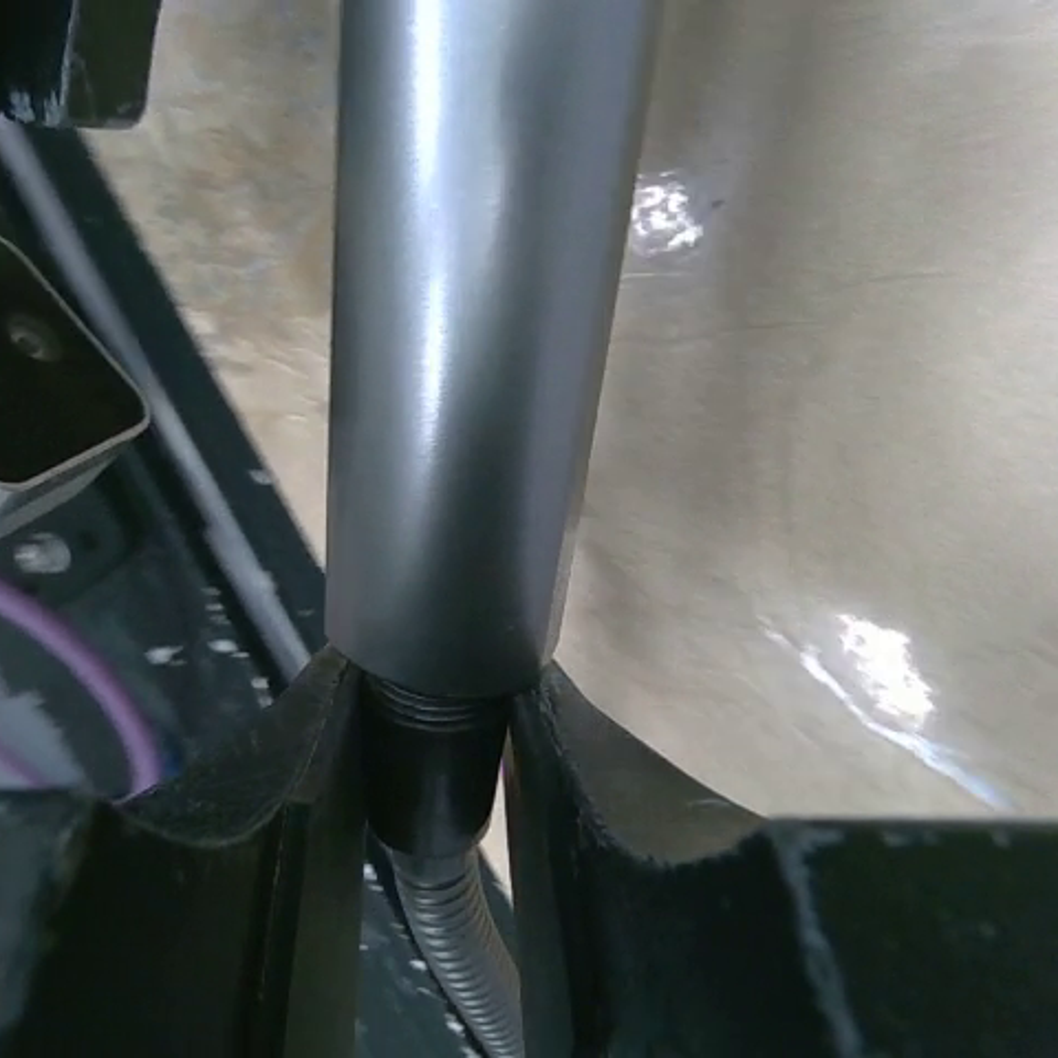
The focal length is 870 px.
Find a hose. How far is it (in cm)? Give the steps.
Location: (466, 957)
Edge pixels: (428, 965), (501, 940)
Size in the image = sqrt((501 - 428)^2 + (965 - 940)^2) = 77 px
Actual size: about 1.2 cm
Distance from the camera = focal length * actual size / size in the image = 870 * 1.2 / 77 = 13.6 cm
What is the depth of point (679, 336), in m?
0.16
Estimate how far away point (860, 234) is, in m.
0.14
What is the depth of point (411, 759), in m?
0.12
